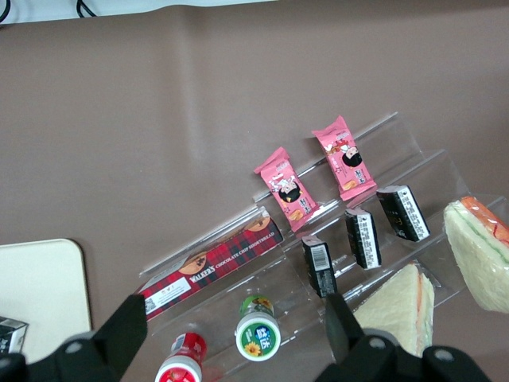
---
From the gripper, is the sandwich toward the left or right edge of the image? right
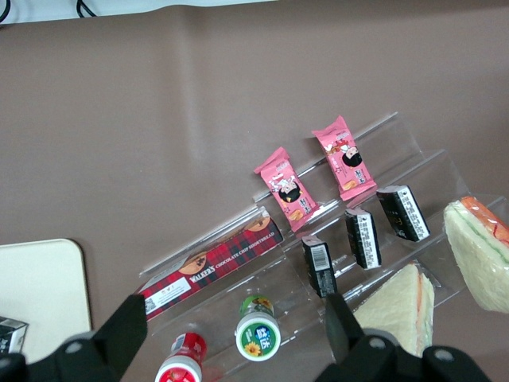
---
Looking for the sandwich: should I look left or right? right
